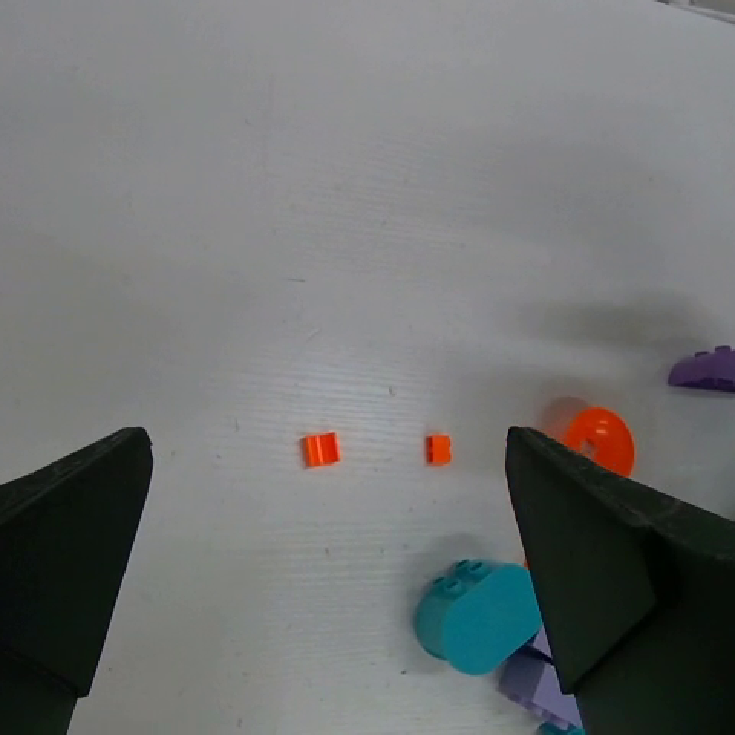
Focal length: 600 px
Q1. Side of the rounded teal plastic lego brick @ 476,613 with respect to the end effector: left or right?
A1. The rounded teal plastic lego brick @ 476,613? right.

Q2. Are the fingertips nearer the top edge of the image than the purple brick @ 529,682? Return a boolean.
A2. True.

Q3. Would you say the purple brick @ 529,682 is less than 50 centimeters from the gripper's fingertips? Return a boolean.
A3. true

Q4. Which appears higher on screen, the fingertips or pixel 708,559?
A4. The fingertips are higher in the shot.

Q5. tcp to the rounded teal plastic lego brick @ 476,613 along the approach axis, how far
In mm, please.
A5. About 12 millimeters.

